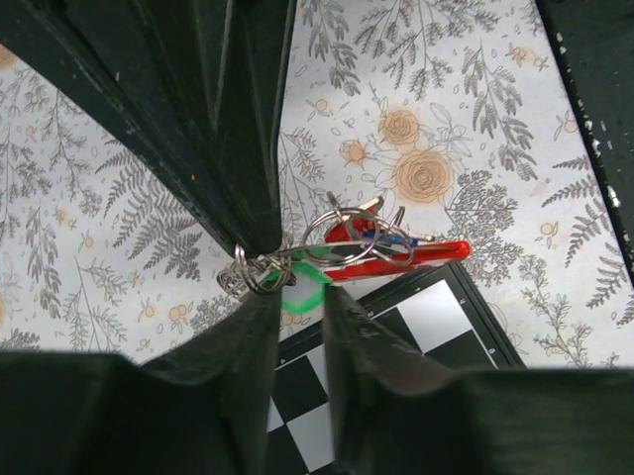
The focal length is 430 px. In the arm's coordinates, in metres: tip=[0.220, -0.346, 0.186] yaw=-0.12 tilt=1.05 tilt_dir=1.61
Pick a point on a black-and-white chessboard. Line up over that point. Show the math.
Black-and-white chessboard: at (429, 306)
Where the gripper would land: (363, 303)
Gap right in the image ≈ 0.047 m
Gap up in the image ≈ -0.002 m
Image right, in the arm's axes = (cos(yaw), sin(yaw)) = (cos(-0.12), sin(-0.12)) = (0.993, -0.120)
Image up, in the arm's axes = (-sin(yaw), cos(yaw)) = (0.120, 0.993)
Move = gap right * image right + gap up * image up = 0.047 * (0.993, -0.120) + (-0.002) * (0.120, 0.993) = (0.046, -0.008) m
New position = tip + move = (0.220, -0.346) + (0.046, -0.008) = (0.266, -0.354) m
Distance to move = sqrt(0.046^2 + (-0.008)^2) = 0.047 m
Lined up already (within 0.02 m)? 0.047 >= 0.02, so no
